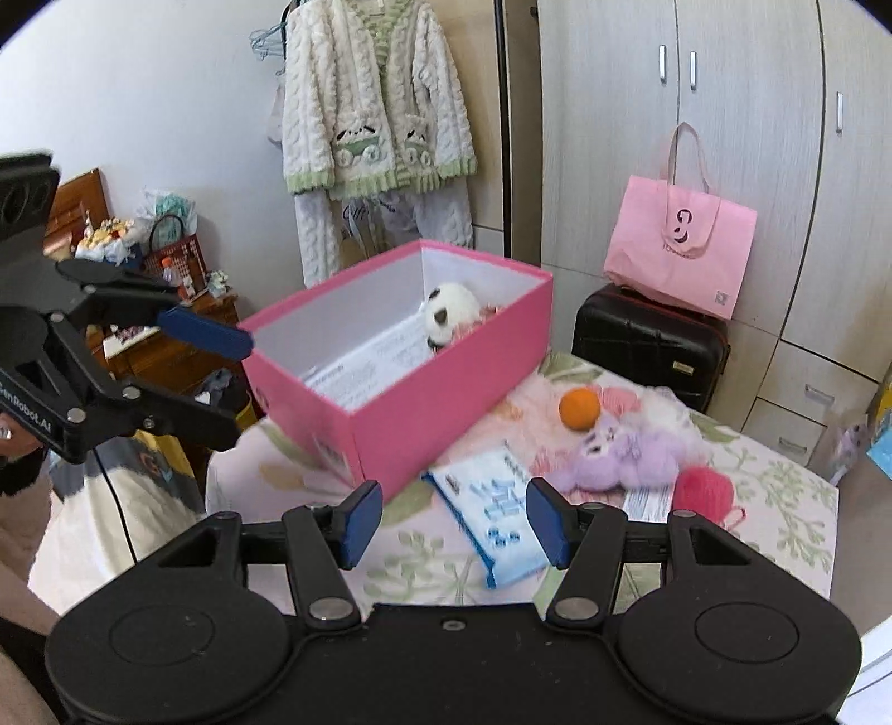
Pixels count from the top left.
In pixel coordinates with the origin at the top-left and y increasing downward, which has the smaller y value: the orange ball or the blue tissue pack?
the orange ball

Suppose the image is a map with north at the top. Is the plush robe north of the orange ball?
yes

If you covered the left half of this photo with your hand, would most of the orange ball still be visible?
yes

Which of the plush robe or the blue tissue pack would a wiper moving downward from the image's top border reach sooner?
the plush robe

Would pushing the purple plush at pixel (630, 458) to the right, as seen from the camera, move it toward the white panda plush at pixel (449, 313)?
no

